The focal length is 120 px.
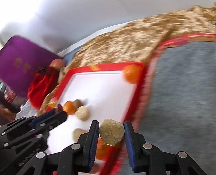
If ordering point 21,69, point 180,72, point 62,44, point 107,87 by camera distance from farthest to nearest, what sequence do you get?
point 62,44 > point 21,69 > point 107,87 > point 180,72

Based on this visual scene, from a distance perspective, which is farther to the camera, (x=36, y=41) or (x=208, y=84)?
(x=36, y=41)

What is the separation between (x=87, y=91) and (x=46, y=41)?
642 millimetres

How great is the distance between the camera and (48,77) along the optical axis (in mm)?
392

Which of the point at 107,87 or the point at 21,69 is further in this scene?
the point at 21,69

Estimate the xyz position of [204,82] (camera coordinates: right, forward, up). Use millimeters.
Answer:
(129, 121, 9)

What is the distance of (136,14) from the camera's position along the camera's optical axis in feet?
0.99

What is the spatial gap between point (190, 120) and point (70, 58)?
511mm

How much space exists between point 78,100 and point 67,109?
0.04 metres

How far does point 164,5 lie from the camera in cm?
23.3

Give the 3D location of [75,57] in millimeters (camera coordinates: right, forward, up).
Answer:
(-116, 403, 107)

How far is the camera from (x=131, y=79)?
193 mm

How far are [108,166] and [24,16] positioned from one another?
77.8cm

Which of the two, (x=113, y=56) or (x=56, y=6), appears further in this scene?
(x=56, y=6)

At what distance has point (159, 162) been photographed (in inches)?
2.20

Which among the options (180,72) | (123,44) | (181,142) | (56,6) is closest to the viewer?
(181,142)

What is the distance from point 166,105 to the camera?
15.0cm

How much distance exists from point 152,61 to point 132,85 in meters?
0.06

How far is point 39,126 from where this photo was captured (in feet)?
0.44

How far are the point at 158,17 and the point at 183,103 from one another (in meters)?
0.24

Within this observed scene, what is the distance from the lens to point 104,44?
344 millimetres

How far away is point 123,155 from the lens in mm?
142

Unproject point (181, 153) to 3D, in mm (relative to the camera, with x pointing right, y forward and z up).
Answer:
(50, 60, -44)
